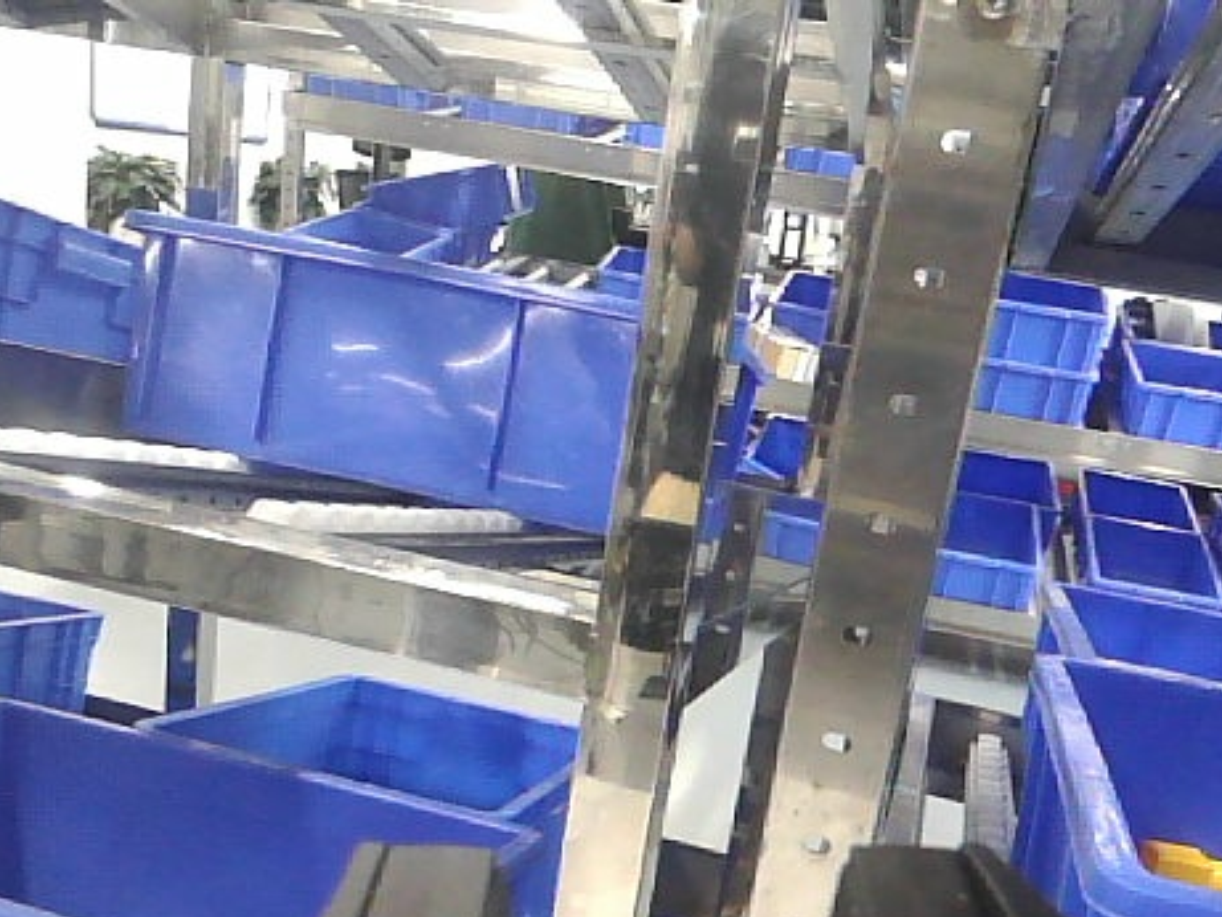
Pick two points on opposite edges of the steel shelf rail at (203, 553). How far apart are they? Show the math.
Actual size ~ 4.5 cm
Endpoints: (192, 609), (212, 513)
Size in pixels = sqrt((212 - 192)**2 + (609 - 513)**2) = 98 px
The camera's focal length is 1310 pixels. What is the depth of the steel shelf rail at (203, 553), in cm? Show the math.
Distance = focal length * actual size / size in pixels = 1310 * 4.5 / 98 = 60.2 cm
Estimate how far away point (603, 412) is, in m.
0.942
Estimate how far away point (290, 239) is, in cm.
95.4
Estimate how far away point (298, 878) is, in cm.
98.2
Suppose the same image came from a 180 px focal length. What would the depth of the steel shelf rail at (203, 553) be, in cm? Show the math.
Distance = focal length * actual size / size in pixels = 180 * 4.5 / 98 = 8.3 cm
